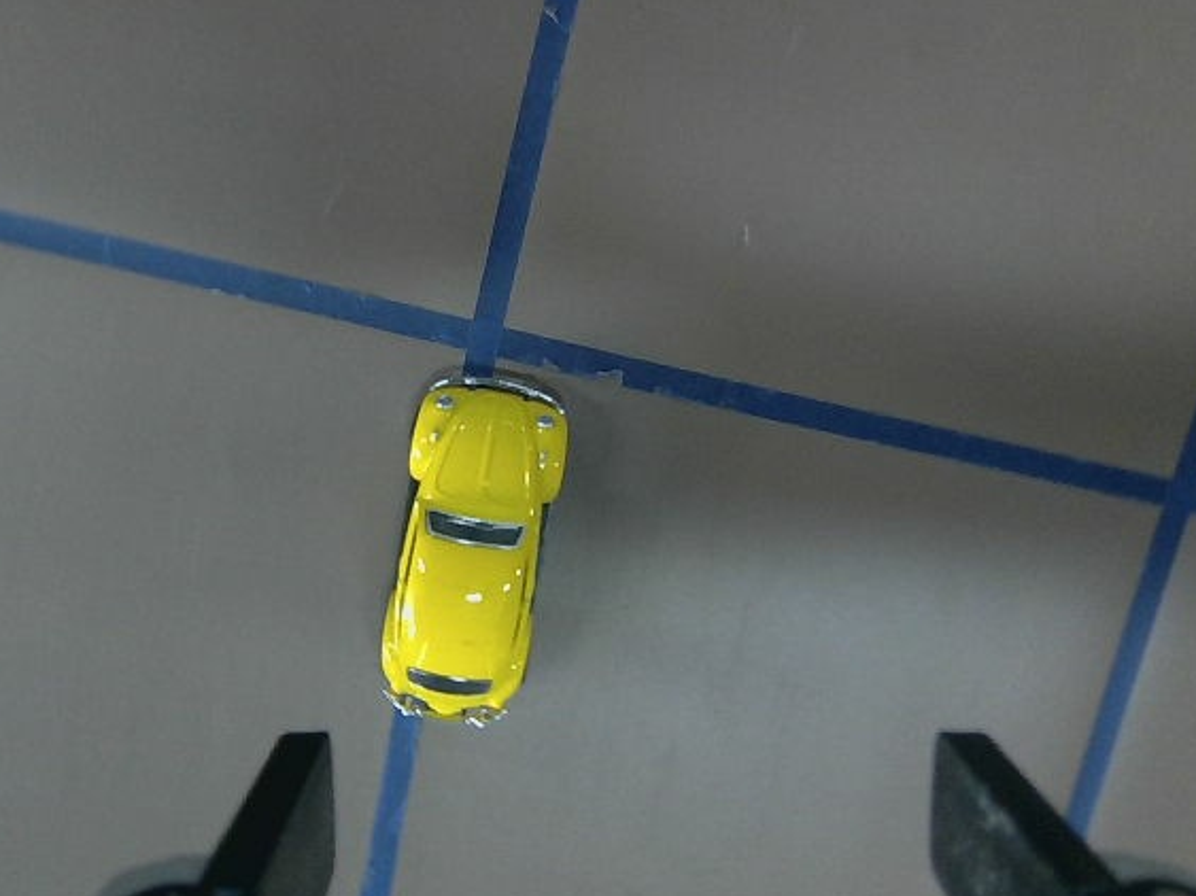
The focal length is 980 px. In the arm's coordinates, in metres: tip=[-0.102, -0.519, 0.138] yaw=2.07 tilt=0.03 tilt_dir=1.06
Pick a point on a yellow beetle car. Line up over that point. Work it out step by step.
Yellow beetle car: pixel (489, 436)
Going straight down, the gripper lands at: (584, 521)
Error right in the picture ≈ -0.027 m
Error up in the picture ≈ 0.032 m
Picture right, in the arm's axes = (cos(yaw), sin(yaw)) = (cos(2.07), sin(2.07)) = (-0.479, 0.878)
Picture up, in the arm's axes = (-sin(yaw), cos(yaw)) = (-0.878, -0.479)
Move = error right * picture right + error up * picture up = -0.027 * (-0.479, 0.878) + 0.032 * (-0.878, -0.479) = (-0.015, -0.039) m
Target = tip + move = (-0.102, -0.519) + (-0.015, -0.039) = (-0.117, -0.558) m
Length of the move = sqrt((-0.015)^2 + (-0.039)^2) = 0.042 m
Lined up before moving (within 0.02 m)? 0.042 >= 0.02, so no
